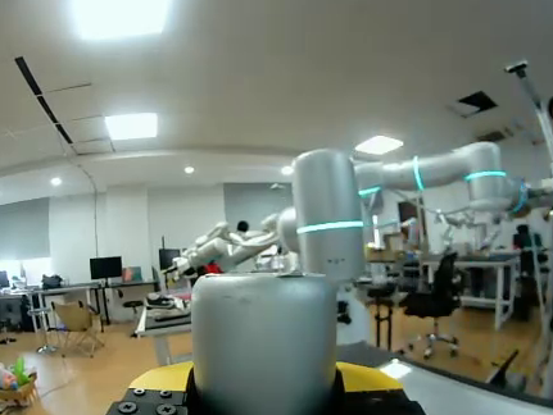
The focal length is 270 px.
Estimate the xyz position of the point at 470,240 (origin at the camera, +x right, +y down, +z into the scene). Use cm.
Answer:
(295.9, 37.7, 336.9)

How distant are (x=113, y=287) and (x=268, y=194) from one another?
3.420 m

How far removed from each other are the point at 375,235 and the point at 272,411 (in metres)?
5.431

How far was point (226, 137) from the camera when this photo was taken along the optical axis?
361.6 centimetres

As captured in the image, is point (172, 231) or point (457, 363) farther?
point (172, 231)

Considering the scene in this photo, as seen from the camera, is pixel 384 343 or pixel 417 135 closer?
pixel 384 343

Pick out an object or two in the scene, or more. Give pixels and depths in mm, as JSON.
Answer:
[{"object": "grey cylindrical inspection probe", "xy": [266, 369], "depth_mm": 65}]

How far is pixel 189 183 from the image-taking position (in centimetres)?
493.4

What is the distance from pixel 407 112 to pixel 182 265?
3121mm

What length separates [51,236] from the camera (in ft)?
12.140

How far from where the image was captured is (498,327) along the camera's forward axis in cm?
198.6

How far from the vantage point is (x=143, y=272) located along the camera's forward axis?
13.772ft

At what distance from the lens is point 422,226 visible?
196.59 inches

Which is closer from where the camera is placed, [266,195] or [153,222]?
[153,222]

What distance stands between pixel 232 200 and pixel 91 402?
4.205m

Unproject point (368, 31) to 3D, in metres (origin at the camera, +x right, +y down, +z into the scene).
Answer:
(0.709, -1.412, 1.714)

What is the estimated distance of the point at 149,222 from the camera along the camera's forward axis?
14.608 feet

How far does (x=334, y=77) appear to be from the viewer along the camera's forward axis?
2404mm
